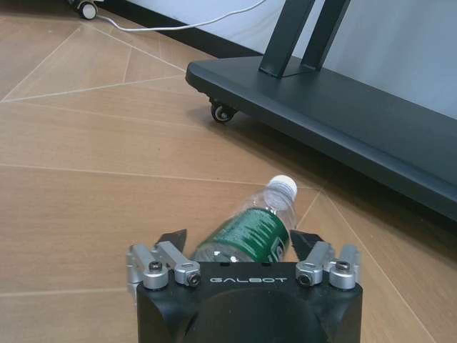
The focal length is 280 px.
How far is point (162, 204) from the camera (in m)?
0.289
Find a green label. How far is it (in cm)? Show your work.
Position in the image: (255, 231)
Endpoints: (226, 221), (286, 246)
Span in the image = √((286 − 226)² + (246 − 221)²) = 65 px
True span ≈ 5.1 cm
Depth = focal length × true span / span in the image = 280 × 5.1 / 65 = 22.0 cm
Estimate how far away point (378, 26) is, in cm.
63.3
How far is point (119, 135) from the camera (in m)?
0.375
